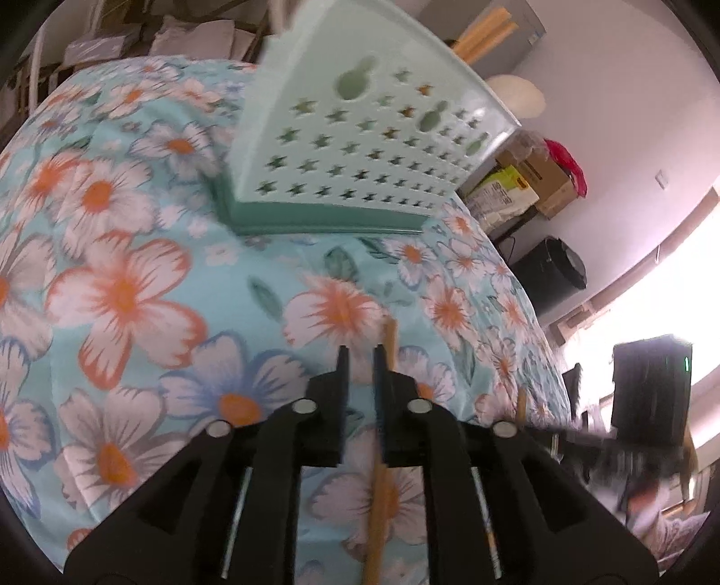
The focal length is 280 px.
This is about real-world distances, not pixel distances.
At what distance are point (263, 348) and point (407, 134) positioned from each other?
14.1 centimetres

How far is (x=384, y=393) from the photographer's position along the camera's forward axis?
3.45 inches

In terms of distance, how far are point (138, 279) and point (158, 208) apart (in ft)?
0.141

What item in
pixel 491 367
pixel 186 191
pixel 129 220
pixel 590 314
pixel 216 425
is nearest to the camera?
pixel 216 425

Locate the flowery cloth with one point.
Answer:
(122, 293)

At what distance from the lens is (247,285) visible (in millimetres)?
118

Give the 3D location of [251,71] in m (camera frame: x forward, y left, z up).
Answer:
(0.265, 0.148, 0.288)

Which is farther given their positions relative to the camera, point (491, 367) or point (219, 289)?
point (491, 367)

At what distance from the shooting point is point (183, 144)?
141 millimetres

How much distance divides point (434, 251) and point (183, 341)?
217mm

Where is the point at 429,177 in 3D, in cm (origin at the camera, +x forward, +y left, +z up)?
(19.3, -5.1, 8.2)

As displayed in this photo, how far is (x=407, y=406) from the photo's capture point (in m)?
0.079

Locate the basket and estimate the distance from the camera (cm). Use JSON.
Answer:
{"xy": [360, 135], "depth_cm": 13.3}

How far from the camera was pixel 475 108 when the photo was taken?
0.141 m

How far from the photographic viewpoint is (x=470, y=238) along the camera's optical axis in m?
0.307

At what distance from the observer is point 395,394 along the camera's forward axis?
3.44 inches

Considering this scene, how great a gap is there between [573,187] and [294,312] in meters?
1.769

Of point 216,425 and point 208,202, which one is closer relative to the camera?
point 216,425

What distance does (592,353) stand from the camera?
1628mm
